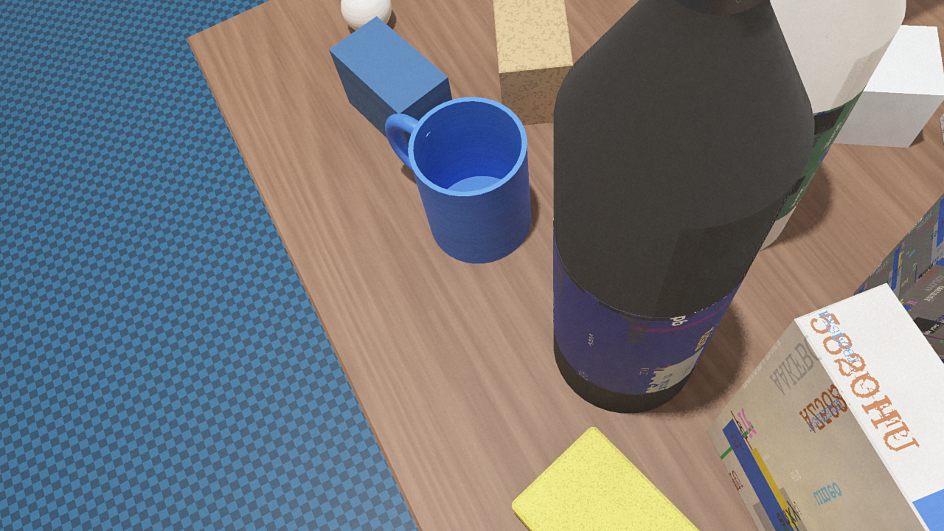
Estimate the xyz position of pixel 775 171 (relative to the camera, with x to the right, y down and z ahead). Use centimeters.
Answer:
(9.5, -3.0, 23.2)

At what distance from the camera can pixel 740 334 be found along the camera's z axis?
0.460m

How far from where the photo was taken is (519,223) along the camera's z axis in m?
0.476

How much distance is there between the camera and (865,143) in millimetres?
508

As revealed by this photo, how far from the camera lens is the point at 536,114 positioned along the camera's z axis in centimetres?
53.5

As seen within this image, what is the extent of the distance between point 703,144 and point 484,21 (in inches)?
16.18

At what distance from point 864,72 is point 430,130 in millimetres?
238

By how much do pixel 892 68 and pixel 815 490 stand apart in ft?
0.965

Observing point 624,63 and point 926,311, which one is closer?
point 624,63

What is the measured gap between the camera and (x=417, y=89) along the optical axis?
0.495 m

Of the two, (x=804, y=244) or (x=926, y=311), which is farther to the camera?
(x=804, y=244)

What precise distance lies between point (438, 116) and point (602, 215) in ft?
0.737

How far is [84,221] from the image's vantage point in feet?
4.470

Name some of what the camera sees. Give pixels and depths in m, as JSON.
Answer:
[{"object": "block", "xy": [387, 75], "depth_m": 0.503}]

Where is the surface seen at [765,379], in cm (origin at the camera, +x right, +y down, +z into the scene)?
(12.9, 5.0, 32.4)

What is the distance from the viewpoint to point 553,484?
406mm

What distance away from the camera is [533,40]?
1.644ft

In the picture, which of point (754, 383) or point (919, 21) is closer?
point (754, 383)
